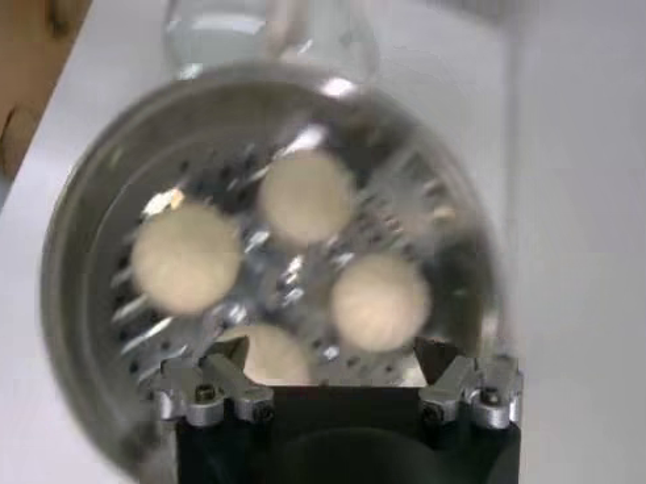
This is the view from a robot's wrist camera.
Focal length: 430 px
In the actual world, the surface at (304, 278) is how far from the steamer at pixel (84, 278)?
6.2 inches
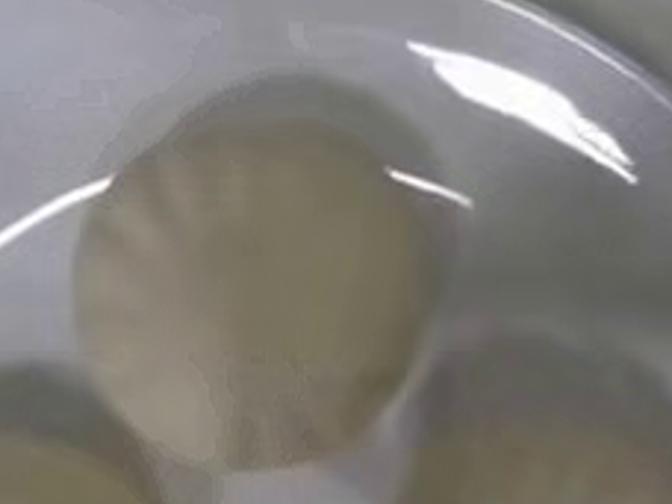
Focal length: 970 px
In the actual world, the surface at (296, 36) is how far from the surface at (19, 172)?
2.9 inches
